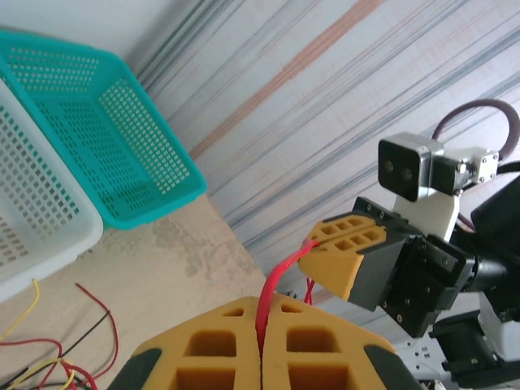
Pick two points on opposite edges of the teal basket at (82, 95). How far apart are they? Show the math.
True size ≈ 35.5 cm
Opposite edges: (39, 36), (165, 214)
Apparent size = √((165 − 39)² + (214 − 36)²) = 218 px
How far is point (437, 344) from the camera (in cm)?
49.5
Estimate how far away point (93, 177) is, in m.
0.578
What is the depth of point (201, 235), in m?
0.728
